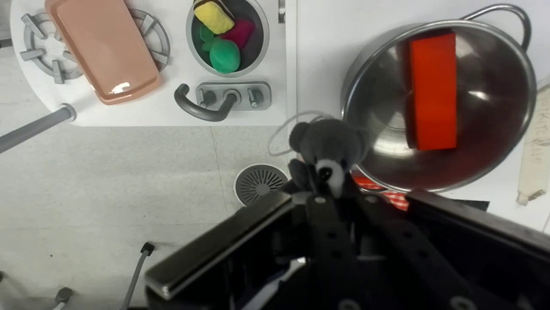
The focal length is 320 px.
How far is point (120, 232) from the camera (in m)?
1.514
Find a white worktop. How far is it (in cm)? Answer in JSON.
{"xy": [146, 116], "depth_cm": 71.1}
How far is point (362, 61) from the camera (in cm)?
23.0
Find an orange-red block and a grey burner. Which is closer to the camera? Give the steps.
Orange-red block: pixel (434, 92), depth: about 23.5 cm
Grey burner: pixel (160, 57), depth: about 64.1 cm
Depths: 23.5 < 64.1
Answer: orange-red block
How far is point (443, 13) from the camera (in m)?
0.233
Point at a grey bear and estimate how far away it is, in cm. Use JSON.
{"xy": [331, 144], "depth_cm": 15.3}
